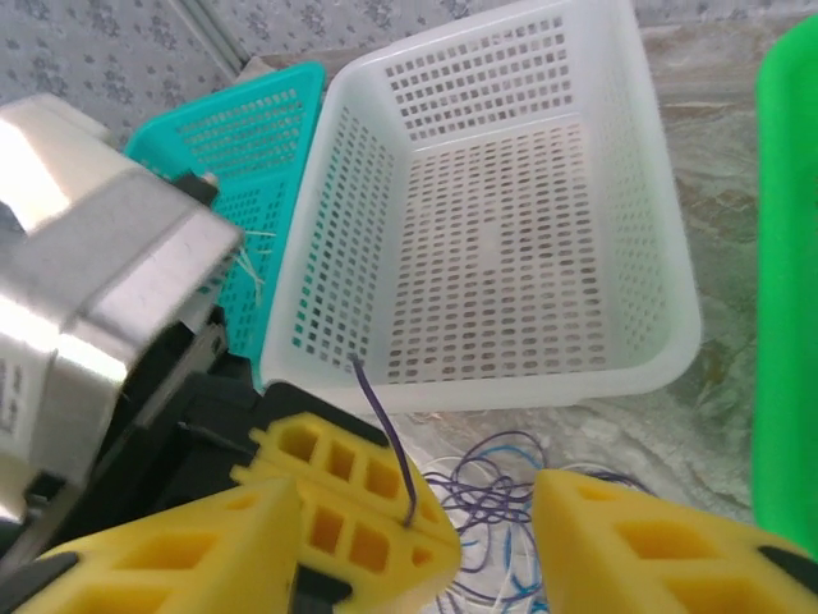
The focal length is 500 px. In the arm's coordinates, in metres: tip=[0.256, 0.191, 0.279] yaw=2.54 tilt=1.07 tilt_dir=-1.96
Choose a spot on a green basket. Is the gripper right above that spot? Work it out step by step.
Green basket: at (785, 429)
Going straight down, the gripper lands at: (578, 589)
Offset right in the picture ≈ 0.109 m
Offset up in the picture ≈ 0.050 m
Picture right, in the arm's axes = (cos(yaw), sin(yaw)) = (cos(2.54), sin(2.54)) = (-0.824, 0.566)
Picture up, in the arm's axes = (-sin(yaw), cos(yaw)) = (-0.566, -0.824)
Move = offset right × picture right + offset up × picture up = 0.109 × (-0.824, 0.566) + 0.050 × (-0.566, -0.824) = (-0.118, 0.020) m
New position = tip + move = (0.256, 0.191) + (-0.118, 0.020) = (0.138, 0.211) m
Length of the move = √((-0.118)² + 0.020²) = 0.120 m
Lined up (within 0.02 m)? 0.120 ≥ 0.02, so no
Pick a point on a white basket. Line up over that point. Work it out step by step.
White basket: at (487, 243)
Going straight down, the gripper lands at: (578, 589)
Offset right in the picture ≈ -0.025 m
Offset up in the picture ≈ 0.266 m
Picture right, in the arm's axes = (cos(yaw), sin(yaw)) = (cos(2.54), sin(2.54)) = (-0.824, 0.566)
Picture up, in the arm's axes = (-sin(yaw), cos(yaw)) = (-0.566, -0.824)
Move = offset right × picture right + offset up × picture up = -0.025 × (-0.824, 0.566) + 0.266 × (-0.566, -0.824) = (-0.130, -0.233) m
New position = tip + move = (0.256, 0.191) + (-0.130, -0.233) = (0.126, -0.042) m
Length of the move = √((-0.130)² + (-0.233)²) = 0.267 m
Lined up already (within 0.02 m)? 0.267 ≥ 0.02, so no
